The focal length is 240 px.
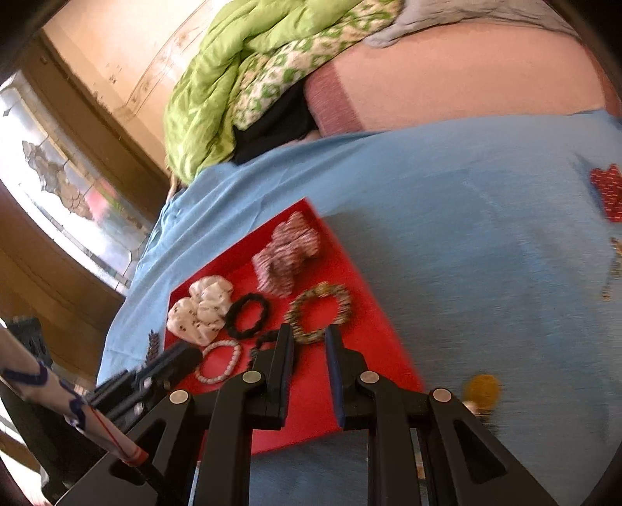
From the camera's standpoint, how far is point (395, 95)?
329 millimetres

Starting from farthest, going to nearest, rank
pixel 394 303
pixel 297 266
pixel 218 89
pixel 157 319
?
pixel 218 89 > pixel 157 319 > pixel 297 266 > pixel 394 303

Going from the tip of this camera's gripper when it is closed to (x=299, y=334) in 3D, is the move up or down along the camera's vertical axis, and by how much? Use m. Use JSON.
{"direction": "down", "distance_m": 0.020}

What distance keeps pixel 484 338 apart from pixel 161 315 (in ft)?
1.443

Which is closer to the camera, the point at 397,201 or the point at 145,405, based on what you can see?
the point at 145,405

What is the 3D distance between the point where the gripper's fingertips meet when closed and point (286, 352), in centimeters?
3.4

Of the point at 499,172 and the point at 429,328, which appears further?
the point at 499,172

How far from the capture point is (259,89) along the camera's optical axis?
40.9 cm

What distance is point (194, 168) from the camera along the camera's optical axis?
1.818 feet

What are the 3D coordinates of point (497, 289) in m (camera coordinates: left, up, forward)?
(-0.148, -0.016, 0.141)

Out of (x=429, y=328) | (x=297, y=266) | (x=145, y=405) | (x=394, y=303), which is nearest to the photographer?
(x=145, y=405)

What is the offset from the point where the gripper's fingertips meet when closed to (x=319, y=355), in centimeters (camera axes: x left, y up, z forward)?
(-0.9, -3.5, 5.8)

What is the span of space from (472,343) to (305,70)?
52.0cm

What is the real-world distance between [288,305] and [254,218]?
19.9 cm

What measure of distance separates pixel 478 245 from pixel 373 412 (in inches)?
7.08

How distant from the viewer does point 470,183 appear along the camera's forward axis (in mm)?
207

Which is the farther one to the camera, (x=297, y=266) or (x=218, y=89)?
(x=218, y=89)

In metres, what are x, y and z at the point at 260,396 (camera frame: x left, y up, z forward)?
(0.016, -0.044, 0.073)

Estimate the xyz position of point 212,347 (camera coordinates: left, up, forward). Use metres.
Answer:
(0.107, -0.090, 0.247)

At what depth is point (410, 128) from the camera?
1.118ft

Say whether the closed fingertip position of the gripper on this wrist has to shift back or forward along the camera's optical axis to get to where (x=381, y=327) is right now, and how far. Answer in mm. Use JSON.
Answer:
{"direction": "forward", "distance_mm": 46}

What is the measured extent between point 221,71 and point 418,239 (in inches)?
23.26

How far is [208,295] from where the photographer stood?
0.262m

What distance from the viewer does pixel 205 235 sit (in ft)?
1.394

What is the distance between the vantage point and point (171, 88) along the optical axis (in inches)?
25.25

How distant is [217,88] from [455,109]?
53.7 centimetres

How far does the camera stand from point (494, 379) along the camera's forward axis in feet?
0.355
